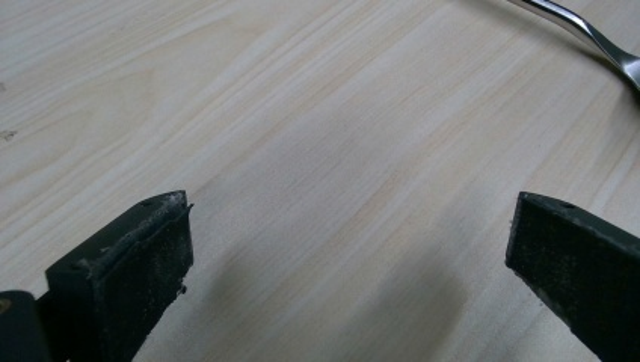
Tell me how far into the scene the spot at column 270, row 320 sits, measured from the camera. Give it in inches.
4.2 inches, roughly.
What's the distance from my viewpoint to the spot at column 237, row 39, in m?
I'd say 0.157 metres.
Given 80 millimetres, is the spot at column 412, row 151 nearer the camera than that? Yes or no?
no
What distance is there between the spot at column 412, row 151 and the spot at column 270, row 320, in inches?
Approximately 3.3 inches.
